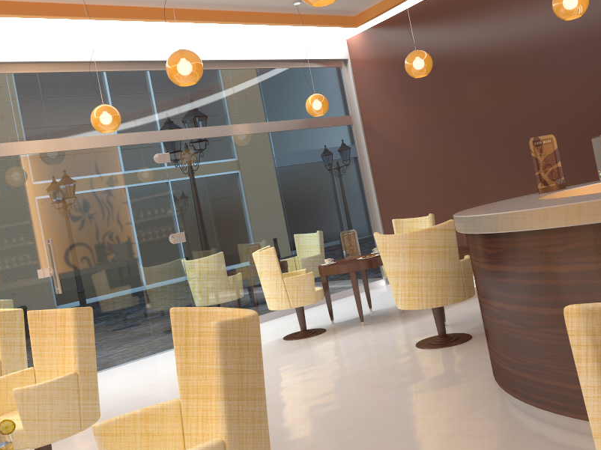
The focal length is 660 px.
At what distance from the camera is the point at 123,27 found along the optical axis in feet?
25.8

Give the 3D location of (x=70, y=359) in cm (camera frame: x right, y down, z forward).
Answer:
(-140, 82, 412)

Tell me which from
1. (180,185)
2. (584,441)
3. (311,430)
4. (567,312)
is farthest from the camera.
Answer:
(180,185)

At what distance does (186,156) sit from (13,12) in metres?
2.55

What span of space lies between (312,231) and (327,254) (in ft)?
1.34

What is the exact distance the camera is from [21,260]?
711 centimetres

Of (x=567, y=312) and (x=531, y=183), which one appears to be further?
(x=531, y=183)

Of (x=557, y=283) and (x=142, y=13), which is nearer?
(x=557, y=283)

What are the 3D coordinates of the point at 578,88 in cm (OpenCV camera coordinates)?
(296, -145, 695)

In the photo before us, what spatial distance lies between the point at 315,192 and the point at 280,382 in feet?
14.9

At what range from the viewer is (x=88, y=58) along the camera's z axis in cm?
767

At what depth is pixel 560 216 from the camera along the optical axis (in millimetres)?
2934

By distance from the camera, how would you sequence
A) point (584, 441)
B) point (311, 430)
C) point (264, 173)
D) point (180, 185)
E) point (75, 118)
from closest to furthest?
point (584, 441) < point (311, 430) < point (75, 118) < point (180, 185) < point (264, 173)

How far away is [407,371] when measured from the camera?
16.1ft

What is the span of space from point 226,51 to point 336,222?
113 inches

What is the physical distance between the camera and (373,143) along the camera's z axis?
392 inches

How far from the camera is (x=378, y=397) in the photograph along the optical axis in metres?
4.40

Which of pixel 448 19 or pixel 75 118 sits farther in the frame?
pixel 448 19

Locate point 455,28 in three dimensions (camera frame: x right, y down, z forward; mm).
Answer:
(1980, -2522, 8376)

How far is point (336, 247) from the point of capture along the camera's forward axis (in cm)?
964

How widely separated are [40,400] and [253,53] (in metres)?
6.43

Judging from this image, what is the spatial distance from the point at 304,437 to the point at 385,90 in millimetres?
6626

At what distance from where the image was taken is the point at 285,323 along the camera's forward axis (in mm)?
8354
